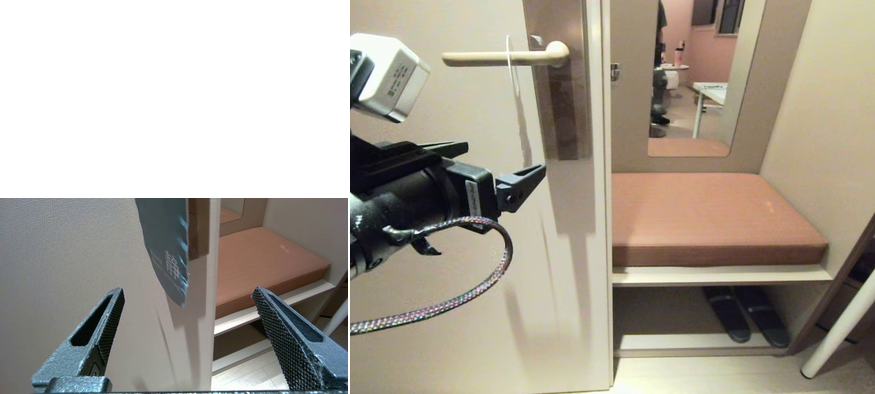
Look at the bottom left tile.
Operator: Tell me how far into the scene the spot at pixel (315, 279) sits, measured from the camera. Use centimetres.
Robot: I'd say 77.1cm.
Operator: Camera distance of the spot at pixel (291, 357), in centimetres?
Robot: 8.5cm.
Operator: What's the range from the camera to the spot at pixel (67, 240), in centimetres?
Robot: 20.1cm from the camera.
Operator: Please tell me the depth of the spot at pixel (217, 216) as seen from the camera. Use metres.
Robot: Around 0.257m.
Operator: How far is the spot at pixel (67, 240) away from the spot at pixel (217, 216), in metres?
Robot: My estimate is 0.200m.
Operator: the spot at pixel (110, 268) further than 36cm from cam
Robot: no
